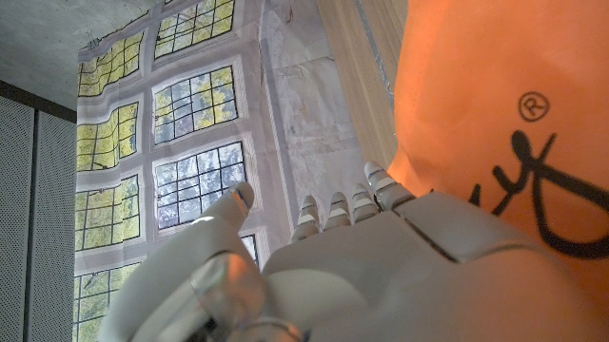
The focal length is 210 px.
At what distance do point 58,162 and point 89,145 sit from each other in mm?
636

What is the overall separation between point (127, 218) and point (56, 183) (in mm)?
819

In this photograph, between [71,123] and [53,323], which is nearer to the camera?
[53,323]

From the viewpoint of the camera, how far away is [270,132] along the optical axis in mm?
562

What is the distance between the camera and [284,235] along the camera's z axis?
19.74 inches

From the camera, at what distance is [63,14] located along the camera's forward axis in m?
0.876

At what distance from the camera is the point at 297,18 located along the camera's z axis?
630 mm

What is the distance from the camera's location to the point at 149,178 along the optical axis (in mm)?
609

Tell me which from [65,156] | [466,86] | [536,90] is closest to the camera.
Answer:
[536,90]

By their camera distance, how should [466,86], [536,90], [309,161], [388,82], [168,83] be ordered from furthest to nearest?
[168,83] > [309,161] > [388,82] > [466,86] > [536,90]

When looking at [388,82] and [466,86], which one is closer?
[466,86]

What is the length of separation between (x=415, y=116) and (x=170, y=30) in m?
0.882

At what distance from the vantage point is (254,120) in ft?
1.888

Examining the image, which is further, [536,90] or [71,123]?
[71,123]

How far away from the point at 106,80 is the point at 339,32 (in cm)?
84.0

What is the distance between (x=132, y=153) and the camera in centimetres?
64.2

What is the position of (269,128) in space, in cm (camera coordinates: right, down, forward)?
(-8.1, -11.8, 56.5)

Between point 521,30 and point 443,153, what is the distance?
77 millimetres

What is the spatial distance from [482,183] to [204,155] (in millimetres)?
593

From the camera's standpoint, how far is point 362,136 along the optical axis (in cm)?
48.3

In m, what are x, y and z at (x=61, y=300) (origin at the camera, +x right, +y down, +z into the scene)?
(-1.022, 0.489, 0.908)

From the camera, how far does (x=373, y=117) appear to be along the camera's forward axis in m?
0.369

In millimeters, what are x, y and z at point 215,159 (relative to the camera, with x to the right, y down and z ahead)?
(-227, -44, 570)
